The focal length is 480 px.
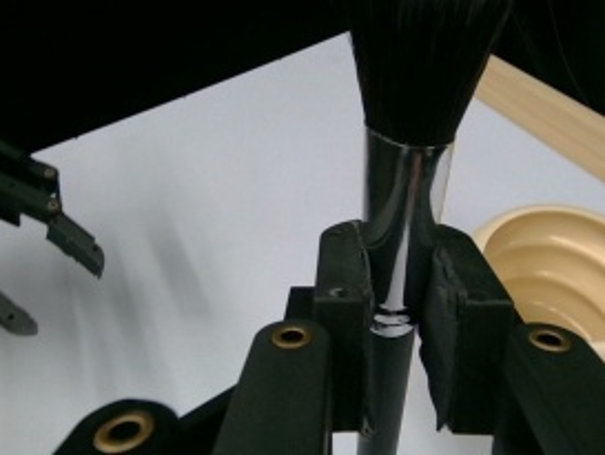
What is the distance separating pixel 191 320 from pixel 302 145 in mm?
204

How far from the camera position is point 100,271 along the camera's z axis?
0.299 m

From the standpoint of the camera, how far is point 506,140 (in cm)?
42.7

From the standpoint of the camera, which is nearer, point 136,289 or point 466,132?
point 136,289

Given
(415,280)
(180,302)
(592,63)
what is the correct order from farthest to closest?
(592,63) > (180,302) > (415,280)

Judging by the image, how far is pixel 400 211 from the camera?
81 mm

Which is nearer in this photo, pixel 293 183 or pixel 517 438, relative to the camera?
pixel 517 438

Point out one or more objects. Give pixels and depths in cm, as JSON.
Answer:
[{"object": "brush", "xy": [422, 47], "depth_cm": 6.2}]

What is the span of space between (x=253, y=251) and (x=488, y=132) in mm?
244

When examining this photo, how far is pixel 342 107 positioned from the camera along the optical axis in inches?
19.85

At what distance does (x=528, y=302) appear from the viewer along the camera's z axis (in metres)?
0.289

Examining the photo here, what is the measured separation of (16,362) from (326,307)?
0.369 meters

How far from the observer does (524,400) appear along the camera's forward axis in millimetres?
60

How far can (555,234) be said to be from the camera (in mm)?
257

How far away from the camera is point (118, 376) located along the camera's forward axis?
342 millimetres

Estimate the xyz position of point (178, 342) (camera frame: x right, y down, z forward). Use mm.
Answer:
(-87, 82, 350)

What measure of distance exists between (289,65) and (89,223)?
28.8 cm

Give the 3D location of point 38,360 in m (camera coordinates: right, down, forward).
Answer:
(-0.189, 0.096, 0.363)
